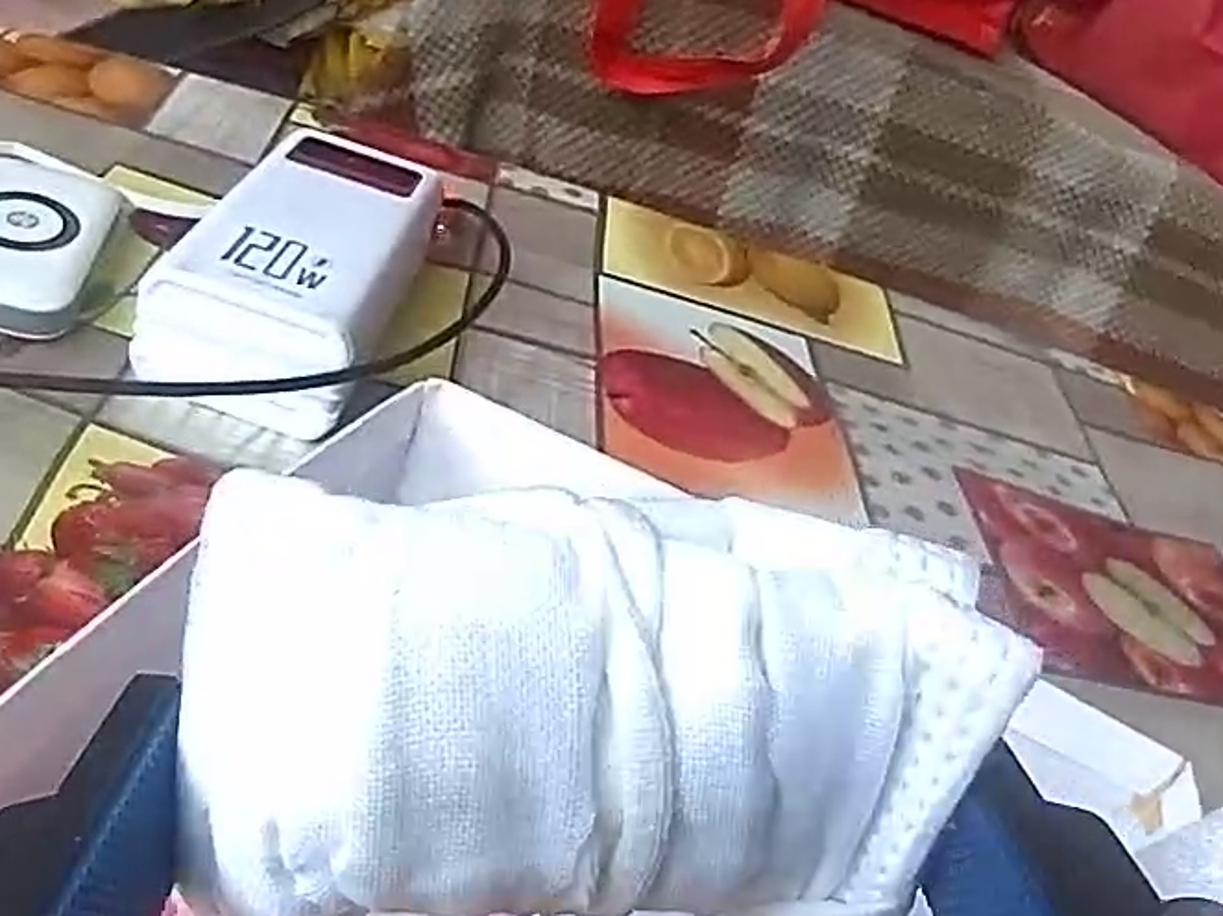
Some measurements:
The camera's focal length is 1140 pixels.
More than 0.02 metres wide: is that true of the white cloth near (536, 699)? Yes.
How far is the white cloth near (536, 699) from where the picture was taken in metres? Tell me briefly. Looks like 0.091 metres.
